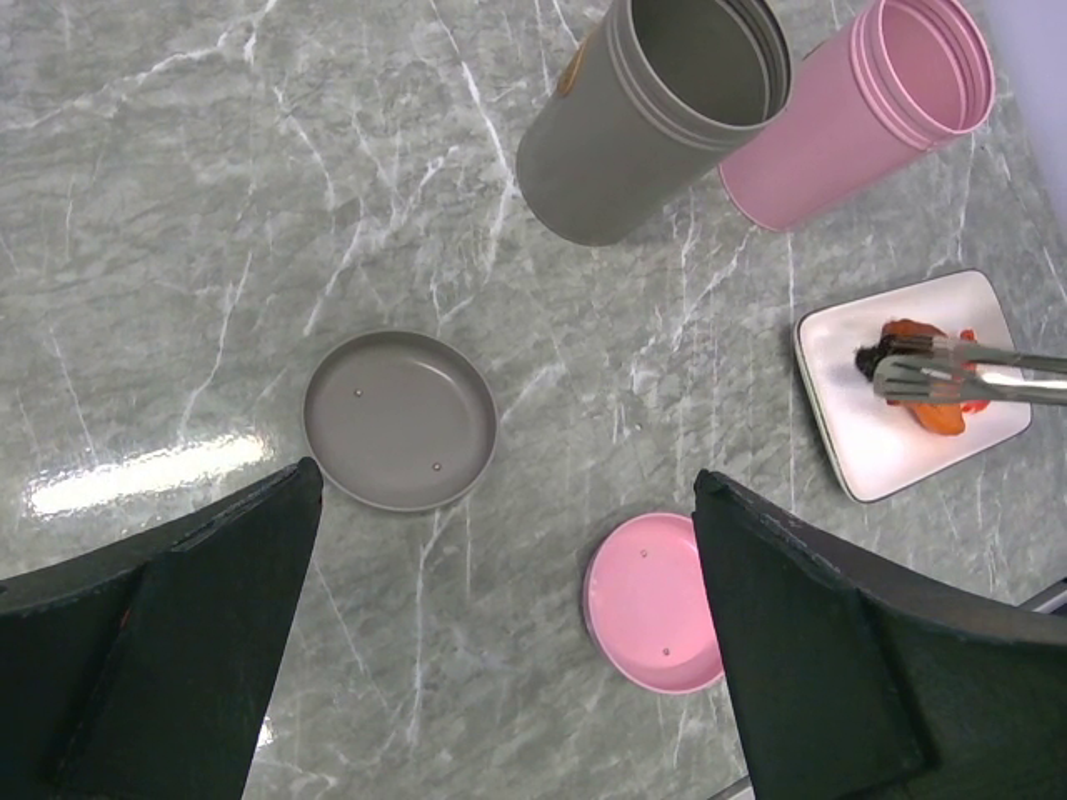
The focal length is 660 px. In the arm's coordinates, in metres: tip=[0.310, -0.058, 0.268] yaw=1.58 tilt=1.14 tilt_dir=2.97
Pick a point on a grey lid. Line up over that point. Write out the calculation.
Grey lid: at (397, 409)
Spot straight below the gripper: (360, 521)
Error right in the picture ≈ 0.017 m
Error up in the picture ≈ 0.067 m
Picture right, in the arm's axes = (cos(yaw), sin(yaw)) = (cos(1.58), sin(1.58)) = (-0.009, 1.000)
Picture up, in the arm's axes = (-sin(yaw), cos(yaw)) = (-1.000, -0.009)
Move = error right × picture right + error up × picture up = 0.017 × (-0.009, 1.000) + 0.067 × (-1.000, -0.009) = (-0.067, 0.016) m
New position = tip + move = (0.310, -0.058) + (-0.067, 0.016) = (0.243, -0.042) m
Distance to move = √((-0.067)² + 0.016²) = 0.069 m
Lined up to begin with (within 0.02 m)? 0.069 ≥ 0.02, so no
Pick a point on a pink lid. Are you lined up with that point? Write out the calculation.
Pink lid: at (646, 600)
Spot straight below the gripper: (360, 521)
Error right in the picture ≈ 0.188 m
Error up in the picture ≈ -0.047 m
Picture right, in the arm's axes = (cos(yaw), sin(yaw)) = (cos(1.58), sin(1.58)) = (-0.009, 1.000)
Picture up, in the arm's axes = (-sin(yaw), cos(yaw)) = (-1.000, -0.009)
Move = error right × picture right + error up × picture up = 0.188 × (-0.009, 1.000) + (-0.047) × (-1.000, -0.009) = (0.045, 0.188) m
New position = tip + move = (0.310, -0.058) + (0.045, 0.188) = (0.355, 0.130) m
Distance to move = √(0.045² + 0.188²) = 0.193 m
Lined up (within 0.02 m)? 0.193 ≥ 0.02, so no
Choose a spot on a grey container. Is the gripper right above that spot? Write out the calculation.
Grey container: at (654, 79)
Spot straight below the gripper: (360, 521)
Error right in the picture ≈ 0.104 m
Error up in the picture ≈ 0.210 m
Picture right, in the arm's axes = (cos(yaw), sin(yaw)) = (cos(1.58), sin(1.58)) = (-0.009, 1.000)
Picture up, in the arm's axes = (-sin(yaw), cos(yaw)) = (-1.000, -0.009)
Move = error right × picture right + error up × picture up = 0.104 × (-0.009, 1.000) + 0.210 × (-1.000, -0.009) = (-0.211, 0.102) m
New position = tip + move = (0.310, -0.058) + (-0.211, 0.102) = (0.099, 0.044) m
Distance to move = √((-0.211)² + 0.102²) = 0.234 m
Lined up (within 0.02 m)? 0.234 ≥ 0.02, so no
